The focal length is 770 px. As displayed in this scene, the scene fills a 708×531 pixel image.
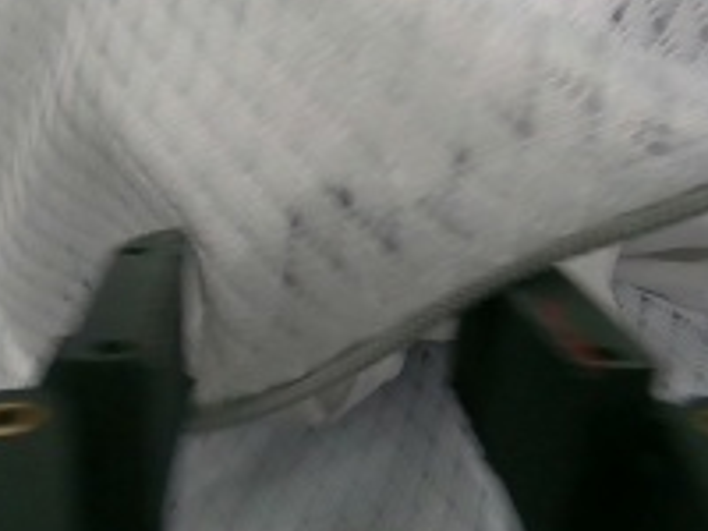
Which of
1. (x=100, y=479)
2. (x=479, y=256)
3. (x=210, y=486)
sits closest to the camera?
(x=100, y=479)

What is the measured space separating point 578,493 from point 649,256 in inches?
4.14

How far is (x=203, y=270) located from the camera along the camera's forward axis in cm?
10.0

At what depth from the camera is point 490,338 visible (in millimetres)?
95

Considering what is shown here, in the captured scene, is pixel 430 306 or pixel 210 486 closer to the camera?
pixel 430 306

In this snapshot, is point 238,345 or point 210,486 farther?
point 210,486

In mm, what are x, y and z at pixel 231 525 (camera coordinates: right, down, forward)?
(-22, 47, 137)

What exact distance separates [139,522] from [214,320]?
0.104 feet

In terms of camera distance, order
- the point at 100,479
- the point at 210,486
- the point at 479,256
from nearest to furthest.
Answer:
the point at 100,479 < the point at 479,256 < the point at 210,486

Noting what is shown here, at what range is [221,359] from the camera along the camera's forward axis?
0.345 feet

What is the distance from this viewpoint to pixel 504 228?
0.305 feet

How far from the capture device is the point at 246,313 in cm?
9.9

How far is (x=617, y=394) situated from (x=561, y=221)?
2.3cm

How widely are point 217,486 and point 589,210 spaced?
86mm

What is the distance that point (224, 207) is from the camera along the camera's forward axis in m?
0.10

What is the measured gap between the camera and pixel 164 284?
0.09 meters

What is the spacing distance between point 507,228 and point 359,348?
23mm

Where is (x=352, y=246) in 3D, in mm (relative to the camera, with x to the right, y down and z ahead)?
(-1, -2, 96)

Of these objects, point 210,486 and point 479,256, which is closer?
point 479,256

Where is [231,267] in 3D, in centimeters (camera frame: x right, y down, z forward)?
(-1.6, 0.0, 9.8)

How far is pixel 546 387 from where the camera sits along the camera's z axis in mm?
81

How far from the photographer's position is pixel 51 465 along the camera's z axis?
61 millimetres

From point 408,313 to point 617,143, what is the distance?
31mm
